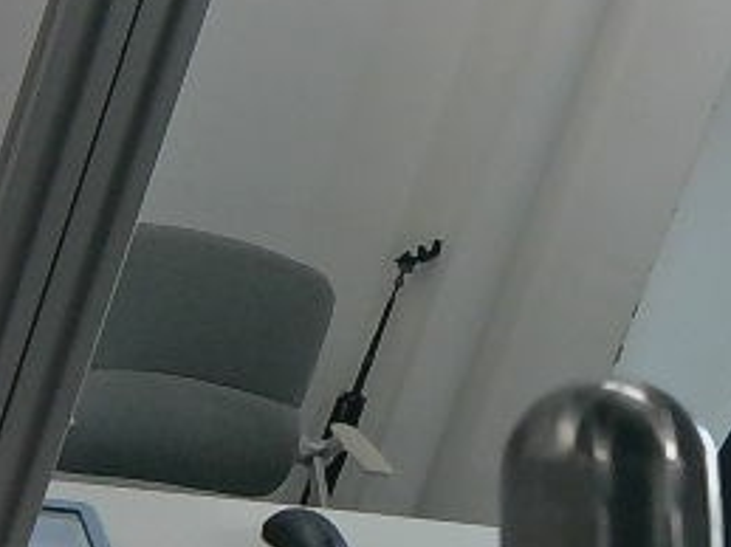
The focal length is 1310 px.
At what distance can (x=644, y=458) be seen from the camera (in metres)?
0.118

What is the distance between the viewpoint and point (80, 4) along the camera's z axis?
521 millimetres

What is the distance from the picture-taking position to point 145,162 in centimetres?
55.1

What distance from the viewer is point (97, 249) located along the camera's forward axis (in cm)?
55.7
